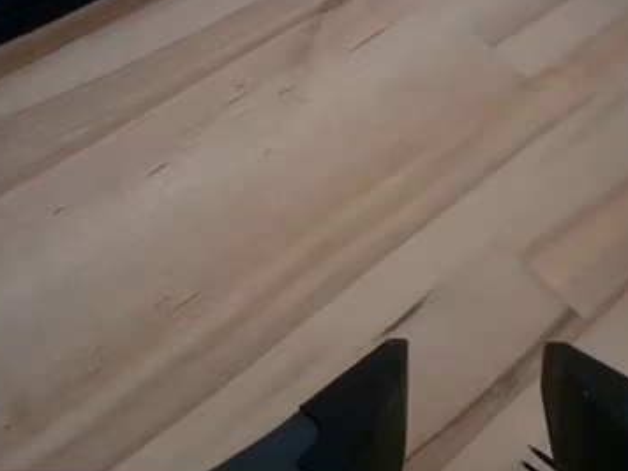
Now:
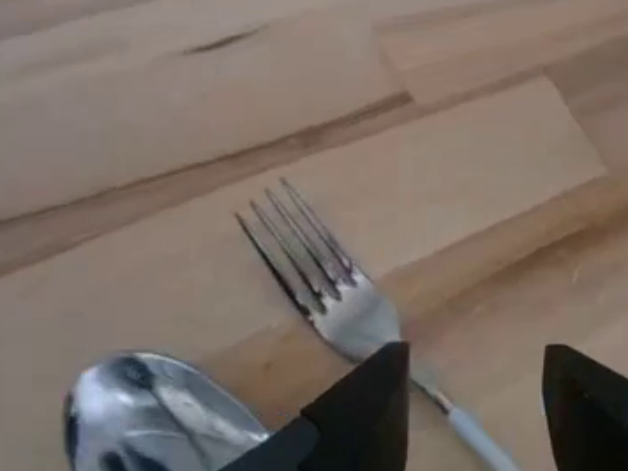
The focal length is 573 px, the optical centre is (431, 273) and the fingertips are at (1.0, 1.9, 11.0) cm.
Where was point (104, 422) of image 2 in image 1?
out of view
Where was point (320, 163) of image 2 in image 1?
[522, 403]
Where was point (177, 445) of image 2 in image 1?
out of view
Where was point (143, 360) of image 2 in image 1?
out of view
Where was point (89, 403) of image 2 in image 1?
out of view
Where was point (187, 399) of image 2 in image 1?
out of view
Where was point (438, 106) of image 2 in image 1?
[598, 312]
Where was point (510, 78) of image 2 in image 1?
out of view
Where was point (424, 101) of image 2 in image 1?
[586, 311]
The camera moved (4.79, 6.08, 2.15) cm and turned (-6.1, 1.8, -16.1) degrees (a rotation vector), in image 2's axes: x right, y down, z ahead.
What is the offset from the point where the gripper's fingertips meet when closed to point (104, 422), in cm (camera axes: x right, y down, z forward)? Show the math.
Match in image 1: out of view, so can't triangulate
Depth: about 12.6 cm
Right of the camera = (x - centre x) * depth / focal length = (104 - 431) * 12.6 / 573 = -7.2 cm
Down from the camera = (y - centre y) * depth / focal length = (422 - 273) * 12.6 / 573 = 3.3 cm
From the fingertips = (right, down, depth) - fingertips = (-7.2, 3.3, 12.6) - (1.0, 1.9, 11.0) = (-8.2, 1.4, 1.6) cm
Would closing now pinch that exact spot? no
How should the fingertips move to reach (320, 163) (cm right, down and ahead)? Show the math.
Match in image 1: (522, 403)
Lens distortion: small
Without the rotation = (522, 403) rotated by (6.1, -1.8, 16.1) degrees = (472, 358)
Shift in y = 358 - 163 = 195 px
Pixels from centre = 358 - 273 = 85 px
Depth = (focal length * move down - pixels from centre * move ahead) / shift = (573 * 6.08 - 85 * 2.15) / 195 = (3483.84 - 182.75) / 195 = 3301.09 / 195 = 16.9 cm
Right of the camera = (x - centre x) * depth / focal length = (320 - 431) * 16.9 / 573 = -3.3 cm
Down from the camera = (y - centre y) * depth / focal length = (163 - 273) * 16.9 / 573 = -3.2 cm
From the fingertips = (right, down, depth) - fingertips = (-3.3, -3.2, 16.9) - (1.0, 1.9, 11.0) = (-4.3, -5.1, 5.9) cm
Would closing now pinch that exact spot? no
